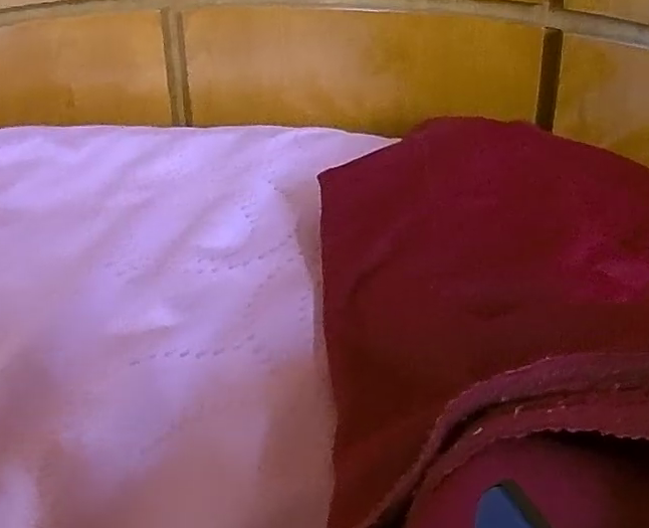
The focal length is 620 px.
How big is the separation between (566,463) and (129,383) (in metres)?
0.203

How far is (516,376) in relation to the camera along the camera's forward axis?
6.73 inches

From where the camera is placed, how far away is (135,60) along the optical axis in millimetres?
612

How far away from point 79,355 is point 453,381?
0.608ft

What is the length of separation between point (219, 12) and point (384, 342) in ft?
1.405

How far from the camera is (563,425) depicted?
0.155 m

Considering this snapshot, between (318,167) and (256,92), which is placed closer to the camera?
(318,167)

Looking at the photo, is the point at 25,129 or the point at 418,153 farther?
the point at 25,129

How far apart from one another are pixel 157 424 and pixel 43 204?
0.885 feet

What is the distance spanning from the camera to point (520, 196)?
0.377 meters

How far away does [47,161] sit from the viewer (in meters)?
0.516

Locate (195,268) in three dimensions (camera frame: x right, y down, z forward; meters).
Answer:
(-0.078, 0.002, 0.371)

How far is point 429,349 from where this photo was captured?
0.275 metres

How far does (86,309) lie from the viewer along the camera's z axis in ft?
1.094

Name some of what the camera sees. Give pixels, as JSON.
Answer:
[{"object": "dark red cloth", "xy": [579, 348]}]

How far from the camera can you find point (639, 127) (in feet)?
1.888

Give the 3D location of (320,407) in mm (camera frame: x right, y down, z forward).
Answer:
(-1, 64, 271)

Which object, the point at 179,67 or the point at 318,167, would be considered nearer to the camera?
the point at 318,167
